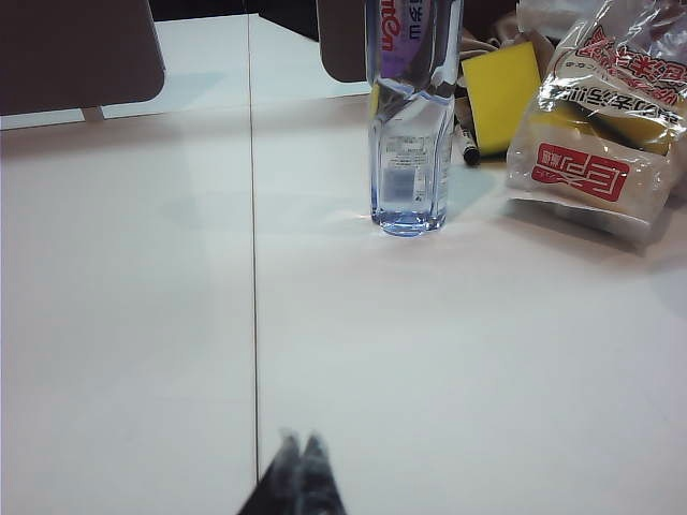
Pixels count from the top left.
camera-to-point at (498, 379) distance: 0.26 m
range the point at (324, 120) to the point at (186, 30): 0.69 m
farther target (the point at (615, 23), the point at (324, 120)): the point at (324, 120)
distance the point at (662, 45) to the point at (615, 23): 0.04 m
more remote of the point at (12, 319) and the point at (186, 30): the point at (186, 30)
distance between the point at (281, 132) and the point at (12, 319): 0.35 m
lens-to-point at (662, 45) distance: 0.33 m
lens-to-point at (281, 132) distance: 0.58 m
